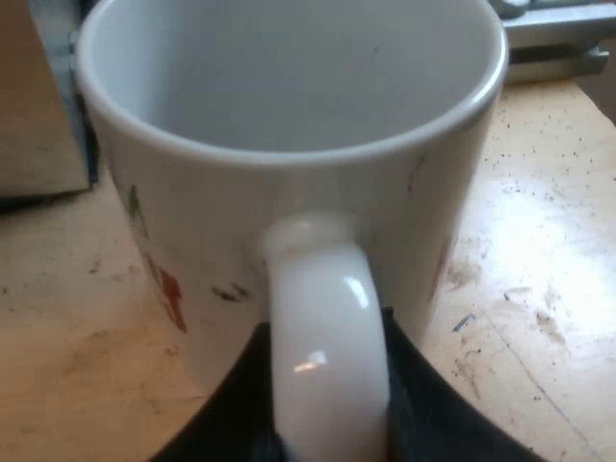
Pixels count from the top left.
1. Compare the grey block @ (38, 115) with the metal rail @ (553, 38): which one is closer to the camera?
The grey block
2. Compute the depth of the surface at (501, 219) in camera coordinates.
22.5 cm
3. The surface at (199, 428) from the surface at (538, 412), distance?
12.8 cm
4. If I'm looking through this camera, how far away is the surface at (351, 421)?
8.2 cm
